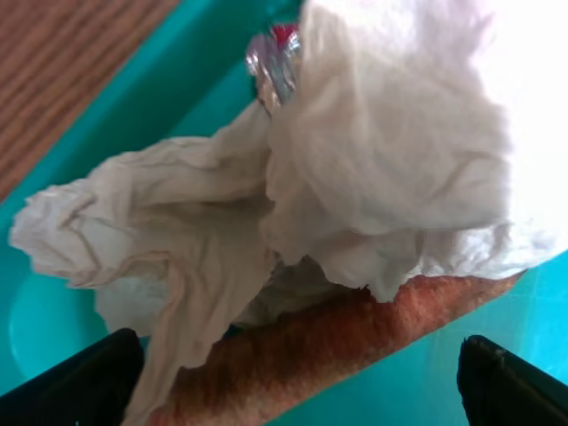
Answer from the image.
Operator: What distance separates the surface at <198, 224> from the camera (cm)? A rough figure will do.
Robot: 9 cm
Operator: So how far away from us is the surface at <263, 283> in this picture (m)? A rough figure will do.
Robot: 0.08 m
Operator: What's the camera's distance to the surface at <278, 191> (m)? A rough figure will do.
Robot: 0.07 m
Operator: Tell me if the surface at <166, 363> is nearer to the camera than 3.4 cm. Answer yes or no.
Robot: No
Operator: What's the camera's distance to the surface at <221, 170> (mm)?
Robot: 82 mm
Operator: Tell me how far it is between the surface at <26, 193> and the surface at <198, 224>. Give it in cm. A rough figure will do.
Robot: 5 cm
